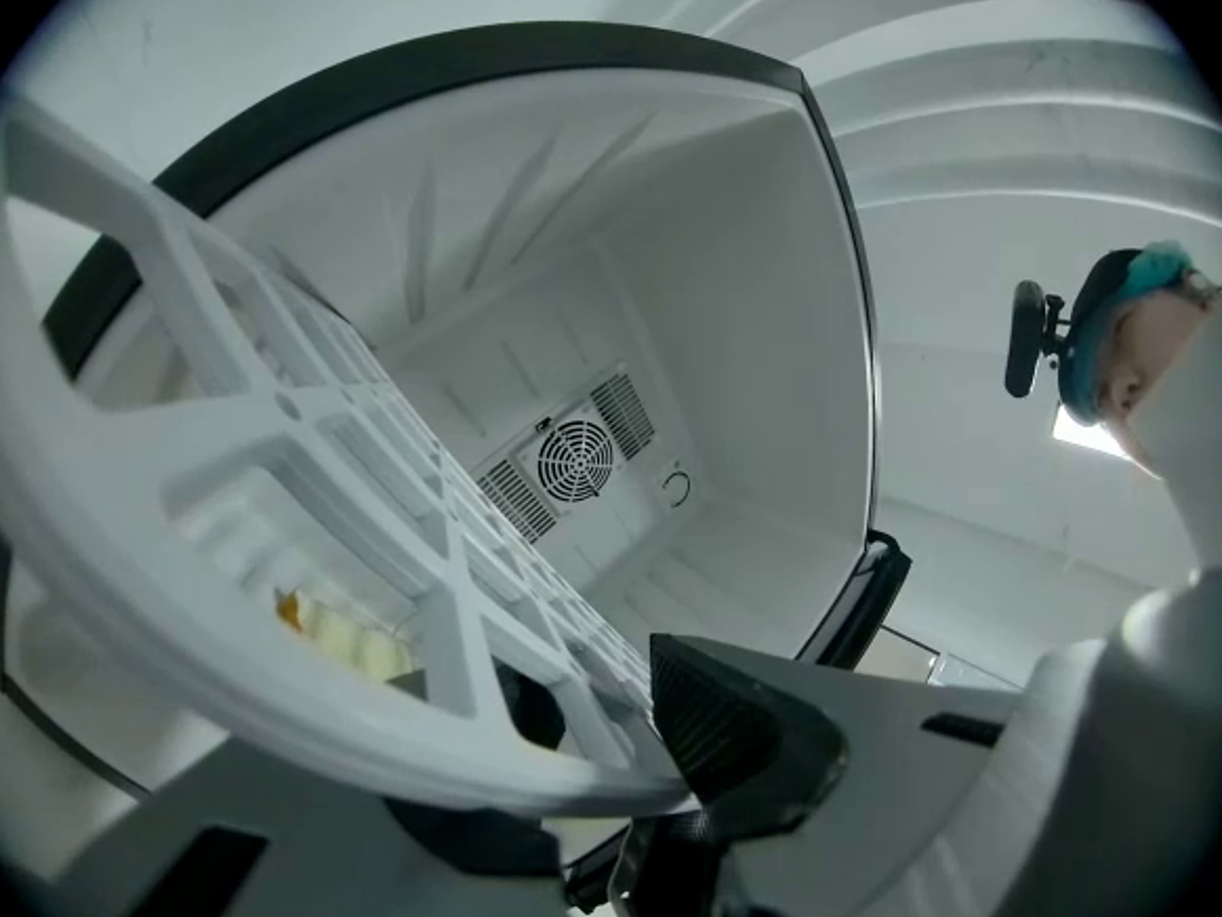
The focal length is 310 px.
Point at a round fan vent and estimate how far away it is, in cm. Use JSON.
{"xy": [577, 457], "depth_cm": 30.8}
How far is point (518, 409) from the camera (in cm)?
26.8
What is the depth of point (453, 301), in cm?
20.1
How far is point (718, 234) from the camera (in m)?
0.175
